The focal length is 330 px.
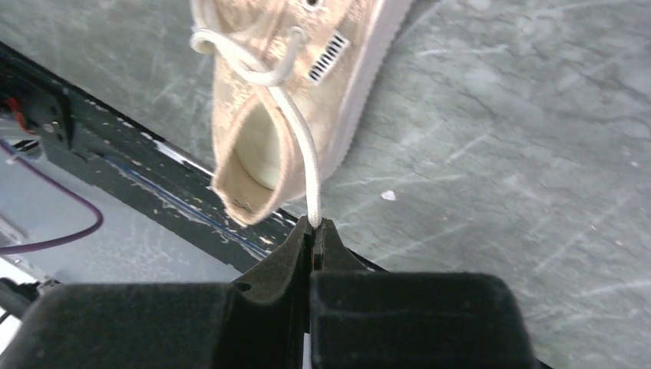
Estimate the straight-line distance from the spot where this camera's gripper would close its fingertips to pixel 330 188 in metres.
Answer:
0.12

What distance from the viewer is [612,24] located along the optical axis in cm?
15.0

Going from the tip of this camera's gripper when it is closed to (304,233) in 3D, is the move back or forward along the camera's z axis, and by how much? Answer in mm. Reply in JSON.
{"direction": "back", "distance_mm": 28}

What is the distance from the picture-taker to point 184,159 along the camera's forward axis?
30.9 cm

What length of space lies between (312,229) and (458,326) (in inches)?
3.88

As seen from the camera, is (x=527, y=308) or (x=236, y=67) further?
(x=527, y=308)

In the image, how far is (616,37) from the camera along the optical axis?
0.500 feet

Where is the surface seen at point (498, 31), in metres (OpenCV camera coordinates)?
(0.085, -0.076, 0.167)

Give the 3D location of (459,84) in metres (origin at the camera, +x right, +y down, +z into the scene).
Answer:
(0.073, -0.055, 0.188)

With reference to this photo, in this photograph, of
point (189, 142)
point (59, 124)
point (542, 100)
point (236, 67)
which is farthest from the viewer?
point (59, 124)

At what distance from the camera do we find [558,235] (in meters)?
0.22

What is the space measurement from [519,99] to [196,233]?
32.2 cm

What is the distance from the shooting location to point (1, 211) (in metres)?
0.55

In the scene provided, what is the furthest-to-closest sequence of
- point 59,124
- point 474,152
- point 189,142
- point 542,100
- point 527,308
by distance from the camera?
point 59,124 → point 189,142 → point 527,308 → point 474,152 → point 542,100

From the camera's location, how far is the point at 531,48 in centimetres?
16.6

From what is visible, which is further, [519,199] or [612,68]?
[519,199]

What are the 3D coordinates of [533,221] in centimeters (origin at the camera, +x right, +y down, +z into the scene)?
(13.2, 2.5, 21.7)

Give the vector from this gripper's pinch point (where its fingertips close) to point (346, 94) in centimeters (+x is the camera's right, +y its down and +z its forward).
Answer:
(1.3, -6.3, 1.7)

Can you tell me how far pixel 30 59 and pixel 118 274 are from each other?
331 millimetres

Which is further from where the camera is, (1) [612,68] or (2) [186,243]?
(2) [186,243]

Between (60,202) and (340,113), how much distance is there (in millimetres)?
470

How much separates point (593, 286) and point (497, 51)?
0.582 ft

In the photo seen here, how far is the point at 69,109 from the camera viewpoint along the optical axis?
328 mm

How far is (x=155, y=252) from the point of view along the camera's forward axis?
1.397 ft

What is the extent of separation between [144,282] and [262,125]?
1.394ft

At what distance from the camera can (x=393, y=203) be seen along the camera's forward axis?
0.25 metres

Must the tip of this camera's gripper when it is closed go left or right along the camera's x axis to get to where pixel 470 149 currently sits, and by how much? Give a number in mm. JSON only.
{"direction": "right", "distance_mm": 92}
